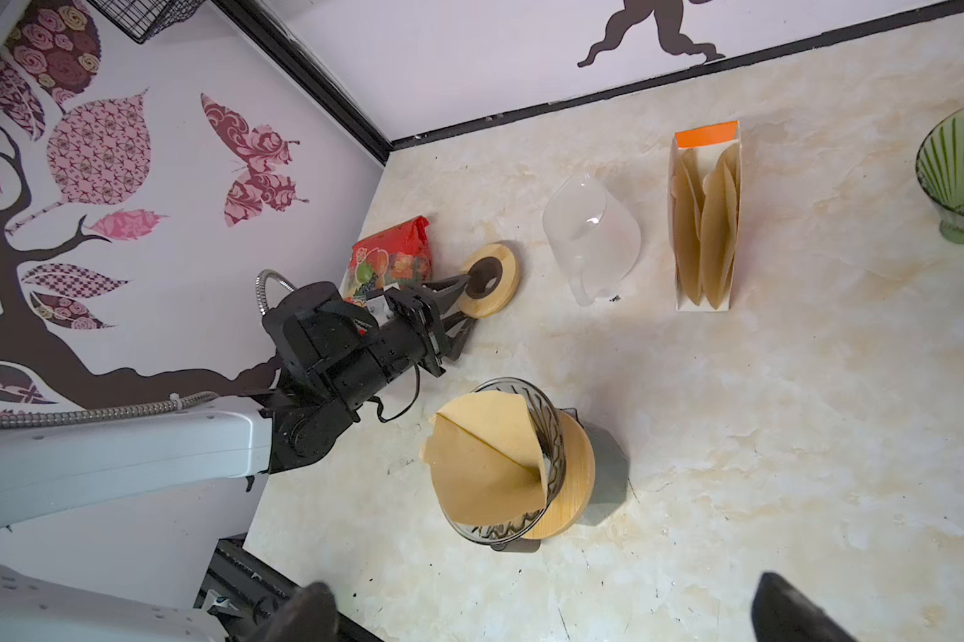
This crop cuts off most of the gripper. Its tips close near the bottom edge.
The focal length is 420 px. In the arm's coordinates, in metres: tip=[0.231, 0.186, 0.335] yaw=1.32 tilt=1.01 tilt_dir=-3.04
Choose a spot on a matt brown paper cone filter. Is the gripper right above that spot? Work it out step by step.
Matt brown paper cone filter: at (485, 463)
Where the gripper would land: (725, 582)
Error right in the image ≈ -0.142 m
Error up in the image ≈ 0.079 m
Image right, in the arm's axes = (cos(yaw), sin(yaw)) = (cos(1.32), sin(1.32)) = (0.248, 0.969)
Image up, in the arm's axes = (-sin(yaw), cos(yaw)) = (-0.969, 0.248)
Move = error right × image right + error up × image up = -0.142 × (0.248, 0.969) + 0.079 × (-0.969, 0.248) = (-0.112, -0.118) m
New position = tip + move = (0.231, 0.186) + (-0.112, -0.118) = (0.119, 0.068) m
Length of the move = √((-0.112)² + (-0.118)²) = 0.163 m
Lined up (within 0.02 m)? 0.163 ≥ 0.02, so no
